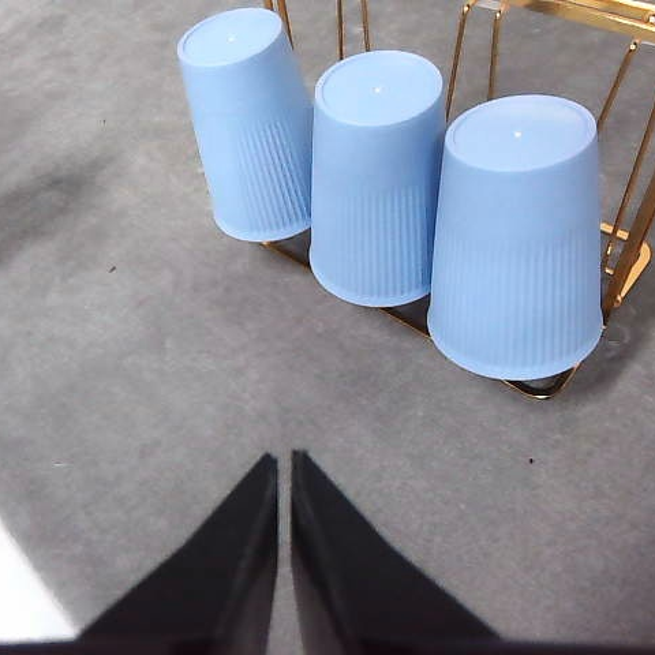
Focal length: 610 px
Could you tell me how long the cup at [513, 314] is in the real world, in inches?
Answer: 4.9 inches
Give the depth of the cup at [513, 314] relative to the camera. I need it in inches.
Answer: 10.5 inches
